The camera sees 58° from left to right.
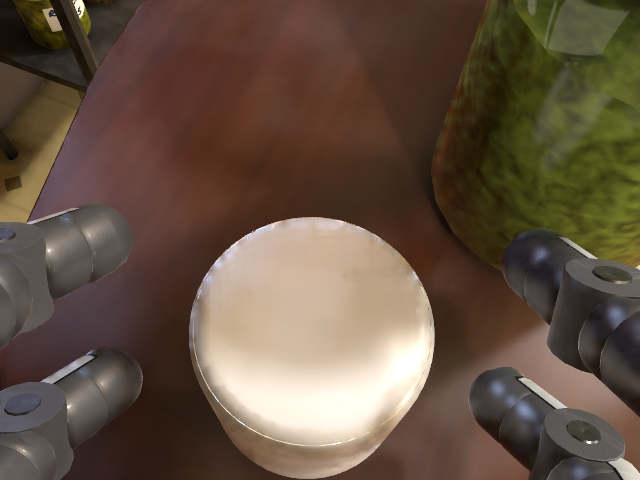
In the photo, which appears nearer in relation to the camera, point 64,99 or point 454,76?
point 454,76

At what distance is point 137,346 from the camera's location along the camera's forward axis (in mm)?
174

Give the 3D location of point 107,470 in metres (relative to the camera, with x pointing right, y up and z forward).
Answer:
(-0.058, -0.063, 0.158)

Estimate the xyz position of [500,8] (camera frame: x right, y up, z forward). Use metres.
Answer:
(0.042, 0.054, 0.133)

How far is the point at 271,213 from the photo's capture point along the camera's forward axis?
197 mm

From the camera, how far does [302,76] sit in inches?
8.89

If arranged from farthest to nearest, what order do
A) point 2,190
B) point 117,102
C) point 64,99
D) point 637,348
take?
point 64,99 → point 2,190 → point 117,102 → point 637,348

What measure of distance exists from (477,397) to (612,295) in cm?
5.0

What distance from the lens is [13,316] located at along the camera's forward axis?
0.308ft

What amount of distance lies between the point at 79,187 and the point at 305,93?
90 millimetres

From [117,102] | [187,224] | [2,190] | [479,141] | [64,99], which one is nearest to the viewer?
[479,141]

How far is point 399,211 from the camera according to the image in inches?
7.85

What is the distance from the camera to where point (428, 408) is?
169mm

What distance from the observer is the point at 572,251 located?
4.48 inches

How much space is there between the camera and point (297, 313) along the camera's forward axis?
126mm

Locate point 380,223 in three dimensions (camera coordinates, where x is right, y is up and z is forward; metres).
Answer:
(0.021, 0.006, 0.197)

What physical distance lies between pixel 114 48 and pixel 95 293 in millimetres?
105

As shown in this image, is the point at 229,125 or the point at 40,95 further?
the point at 40,95

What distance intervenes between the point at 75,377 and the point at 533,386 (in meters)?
0.104

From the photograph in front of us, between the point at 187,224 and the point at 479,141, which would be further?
the point at 187,224

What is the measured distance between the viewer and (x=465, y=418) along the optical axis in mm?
168

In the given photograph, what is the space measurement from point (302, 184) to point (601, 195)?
0.325ft

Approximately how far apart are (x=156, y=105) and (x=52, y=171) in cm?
4.4
